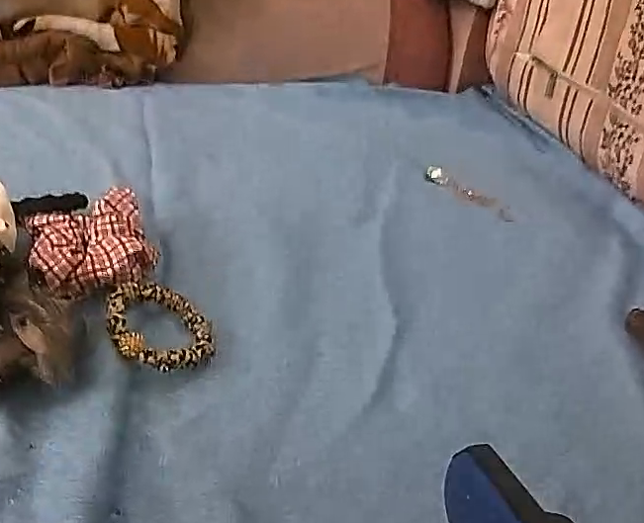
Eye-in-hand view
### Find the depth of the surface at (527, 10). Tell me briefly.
From where the picture was taken, the surface at (527, 10) is about 25.7 inches away.

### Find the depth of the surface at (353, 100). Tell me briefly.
From where the picture was taken, the surface at (353, 100) is about 25.7 inches away.

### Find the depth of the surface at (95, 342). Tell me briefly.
From where the picture was taken, the surface at (95, 342) is about 11.3 inches away.

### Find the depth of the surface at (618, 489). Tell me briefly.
From where the picture was taken, the surface at (618, 489) is about 10.7 inches away.

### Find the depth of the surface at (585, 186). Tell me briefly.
From where the picture was taken, the surface at (585, 186) is about 23.0 inches away.

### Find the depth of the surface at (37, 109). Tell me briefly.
From where the picture was taken, the surface at (37, 109) is about 20.0 inches away.

